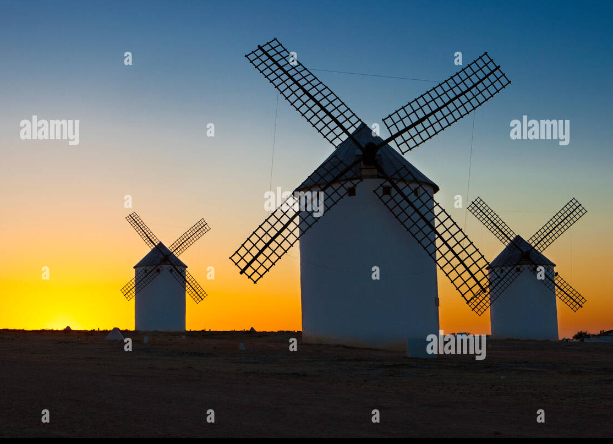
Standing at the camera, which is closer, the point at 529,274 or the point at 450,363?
the point at 450,363

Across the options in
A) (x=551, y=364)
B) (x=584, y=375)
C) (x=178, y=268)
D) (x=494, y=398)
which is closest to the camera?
(x=494, y=398)

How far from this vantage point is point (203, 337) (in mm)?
41168

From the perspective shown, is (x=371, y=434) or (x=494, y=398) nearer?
(x=371, y=434)

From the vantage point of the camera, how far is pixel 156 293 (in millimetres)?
50494

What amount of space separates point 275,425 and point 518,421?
12.1ft

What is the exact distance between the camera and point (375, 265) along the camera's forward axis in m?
25.0

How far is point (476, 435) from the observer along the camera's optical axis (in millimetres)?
8903

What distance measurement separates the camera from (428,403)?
1179 cm

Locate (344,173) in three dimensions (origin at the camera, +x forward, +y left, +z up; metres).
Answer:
(25.42, -1.46, 1.85)

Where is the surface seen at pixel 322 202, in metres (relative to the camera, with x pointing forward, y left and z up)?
(25.84, -0.63, 0.75)

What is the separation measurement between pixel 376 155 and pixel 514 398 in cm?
1442

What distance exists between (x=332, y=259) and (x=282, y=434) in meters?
17.0

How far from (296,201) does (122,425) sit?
18032 millimetres

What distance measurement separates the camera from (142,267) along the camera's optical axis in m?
51.1

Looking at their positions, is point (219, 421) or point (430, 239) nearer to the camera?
point (219, 421)

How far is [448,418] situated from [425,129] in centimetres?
1757

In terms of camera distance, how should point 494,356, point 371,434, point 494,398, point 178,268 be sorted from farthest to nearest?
point 178,268
point 494,356
point 494,398
point 371,434

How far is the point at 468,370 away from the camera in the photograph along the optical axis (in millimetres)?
17912

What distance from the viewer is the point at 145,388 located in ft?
42.6

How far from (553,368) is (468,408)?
8897 mm

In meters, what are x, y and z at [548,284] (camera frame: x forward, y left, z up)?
(43.68, -15.86, -4.07)

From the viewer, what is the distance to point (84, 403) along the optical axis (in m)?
11.0
